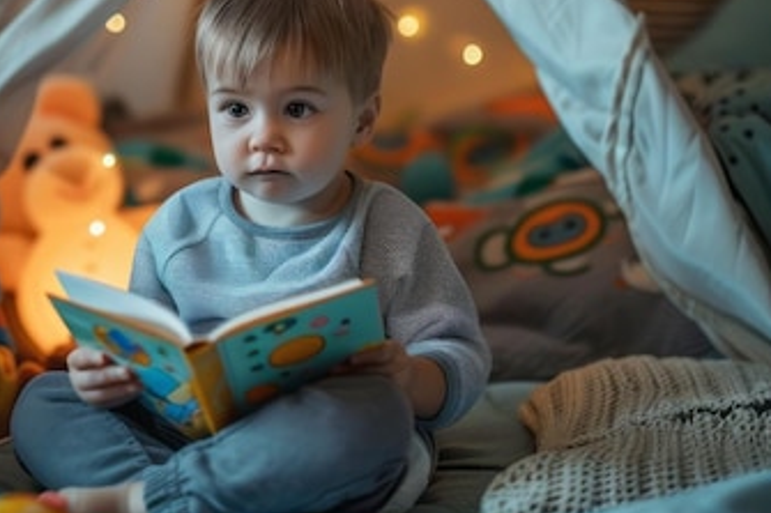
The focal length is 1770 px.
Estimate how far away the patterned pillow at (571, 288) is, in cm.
242.0
